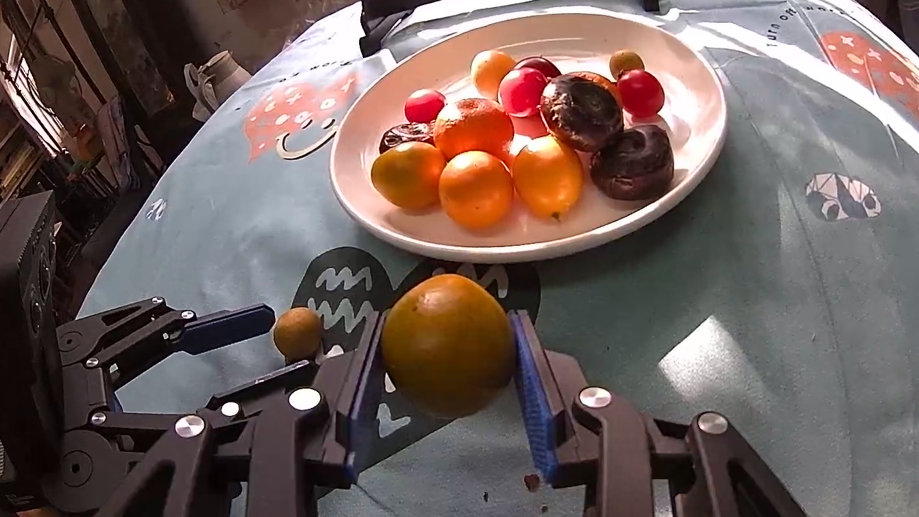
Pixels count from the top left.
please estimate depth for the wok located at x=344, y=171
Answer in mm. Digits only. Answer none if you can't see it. none
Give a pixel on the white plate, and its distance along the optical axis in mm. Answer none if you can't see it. x=699, y=83, 205 mm
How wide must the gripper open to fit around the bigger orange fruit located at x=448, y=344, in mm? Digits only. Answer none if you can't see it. 37
